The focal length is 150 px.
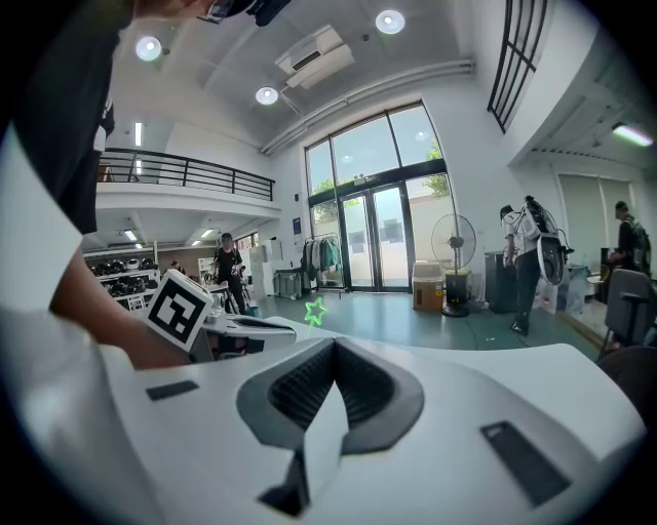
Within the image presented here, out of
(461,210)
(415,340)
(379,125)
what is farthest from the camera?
(379,125)

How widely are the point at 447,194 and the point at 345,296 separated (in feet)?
10.588

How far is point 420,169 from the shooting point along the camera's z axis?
283.7 cm

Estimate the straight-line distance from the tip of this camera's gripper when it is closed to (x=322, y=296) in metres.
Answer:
3.854

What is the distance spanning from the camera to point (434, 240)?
2.238 m

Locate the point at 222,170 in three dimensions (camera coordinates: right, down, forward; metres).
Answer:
(-3.118, -2.522, 3.450)

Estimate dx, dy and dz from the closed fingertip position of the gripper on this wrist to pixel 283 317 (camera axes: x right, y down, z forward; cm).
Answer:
(-94.0, 105.3, 269.8)

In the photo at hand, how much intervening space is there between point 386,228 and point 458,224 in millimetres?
1635

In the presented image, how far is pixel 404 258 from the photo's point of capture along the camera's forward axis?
3.265 m

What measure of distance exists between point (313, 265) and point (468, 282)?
3.295m

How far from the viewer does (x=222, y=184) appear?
3.502 metres

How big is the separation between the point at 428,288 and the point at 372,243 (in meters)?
1.712

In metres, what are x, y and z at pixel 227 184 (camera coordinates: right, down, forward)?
(-2.989, -2.157, 3.623)

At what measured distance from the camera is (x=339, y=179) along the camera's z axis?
12.920 ft

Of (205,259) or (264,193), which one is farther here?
(205,259)

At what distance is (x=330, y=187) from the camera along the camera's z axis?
13.281 feet

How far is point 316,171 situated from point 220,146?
305.8 centimetres

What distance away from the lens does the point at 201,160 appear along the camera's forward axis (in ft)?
9.488

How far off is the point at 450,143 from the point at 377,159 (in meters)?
1.712

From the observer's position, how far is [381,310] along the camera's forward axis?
264.5 cm

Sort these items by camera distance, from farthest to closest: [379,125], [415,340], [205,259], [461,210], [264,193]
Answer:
[205,259]
[264,193]
[379,125]
[461,210]
[415,340]

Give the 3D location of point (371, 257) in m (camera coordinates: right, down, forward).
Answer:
(0.914, -0.053, 3.648)

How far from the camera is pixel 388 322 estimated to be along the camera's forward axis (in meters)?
2.180

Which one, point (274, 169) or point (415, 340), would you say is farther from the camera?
point (274, 169)

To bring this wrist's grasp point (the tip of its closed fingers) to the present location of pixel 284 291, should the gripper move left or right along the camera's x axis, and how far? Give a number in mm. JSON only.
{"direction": "left", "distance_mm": 1359}

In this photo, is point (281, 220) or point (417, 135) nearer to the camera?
point (417, 135)

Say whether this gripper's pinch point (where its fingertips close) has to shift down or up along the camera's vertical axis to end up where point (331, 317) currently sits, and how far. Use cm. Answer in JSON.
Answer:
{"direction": "down", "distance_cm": 96.1}
